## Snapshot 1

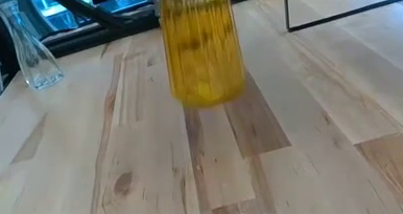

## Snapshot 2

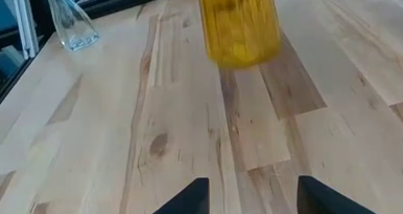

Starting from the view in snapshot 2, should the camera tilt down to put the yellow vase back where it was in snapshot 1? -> no
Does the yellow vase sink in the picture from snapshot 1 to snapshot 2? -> no
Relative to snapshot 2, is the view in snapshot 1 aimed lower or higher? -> higher
